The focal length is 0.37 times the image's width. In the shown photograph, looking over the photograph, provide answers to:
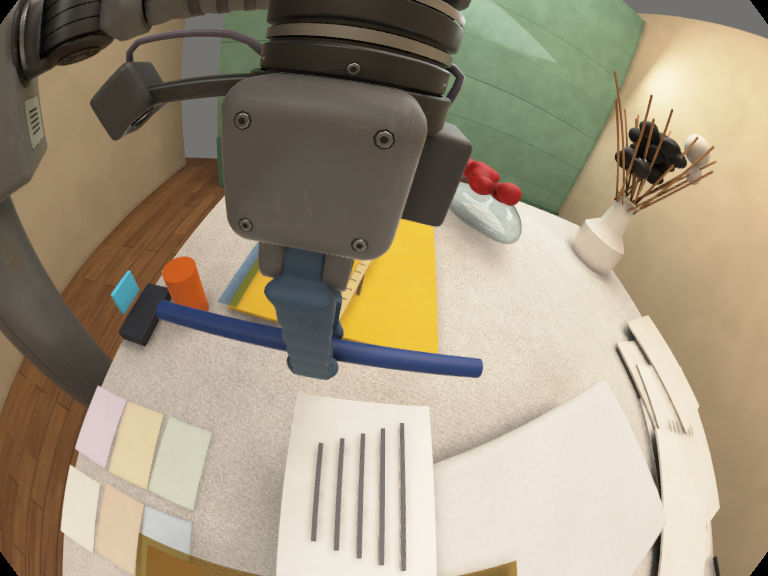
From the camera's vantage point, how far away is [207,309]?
429 mm

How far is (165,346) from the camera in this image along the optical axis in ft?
1.187

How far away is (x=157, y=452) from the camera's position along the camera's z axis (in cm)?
25.1

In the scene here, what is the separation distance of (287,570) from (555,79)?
96.82 inches

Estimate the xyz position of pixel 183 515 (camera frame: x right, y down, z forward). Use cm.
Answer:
(-25.7, 29.1, 20.7)

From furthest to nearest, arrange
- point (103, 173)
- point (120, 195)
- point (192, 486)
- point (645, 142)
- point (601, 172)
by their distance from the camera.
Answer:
point (601, 172) → point (120, 195) → point (103, 173) → point (645, 142) → point (192, 486)

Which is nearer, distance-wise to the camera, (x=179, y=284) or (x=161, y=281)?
(x=179, y=284)

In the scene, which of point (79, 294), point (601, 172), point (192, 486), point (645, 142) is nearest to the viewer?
point (192, 486)

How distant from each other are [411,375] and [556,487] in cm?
28.6

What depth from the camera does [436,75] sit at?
6.2cm

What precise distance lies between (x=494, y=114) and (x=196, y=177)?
2.545 m

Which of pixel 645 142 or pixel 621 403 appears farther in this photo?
pixel 645 142

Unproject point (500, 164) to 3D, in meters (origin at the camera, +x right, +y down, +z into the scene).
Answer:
(0.897, -0.951, 1.891)

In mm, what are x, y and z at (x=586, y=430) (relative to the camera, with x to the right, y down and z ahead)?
(273, 192, 275)

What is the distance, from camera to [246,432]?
1.048 feet

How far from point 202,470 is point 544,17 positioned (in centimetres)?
254.5

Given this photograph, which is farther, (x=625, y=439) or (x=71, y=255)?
(x=71, y=255)

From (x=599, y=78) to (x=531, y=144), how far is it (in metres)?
0.861

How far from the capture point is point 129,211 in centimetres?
152.2

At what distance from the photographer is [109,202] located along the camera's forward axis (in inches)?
49.69

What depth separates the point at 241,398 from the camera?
1.151 ft

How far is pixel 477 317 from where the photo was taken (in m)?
0.578

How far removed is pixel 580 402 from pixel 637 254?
1724 mm
